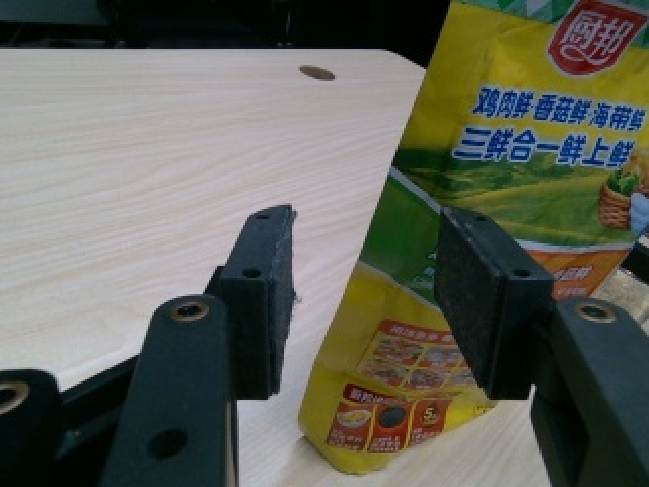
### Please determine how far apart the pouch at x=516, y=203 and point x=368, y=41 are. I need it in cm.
162.4cm

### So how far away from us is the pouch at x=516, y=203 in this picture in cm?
10.5cm

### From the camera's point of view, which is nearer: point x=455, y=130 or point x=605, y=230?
point x=455, y=130

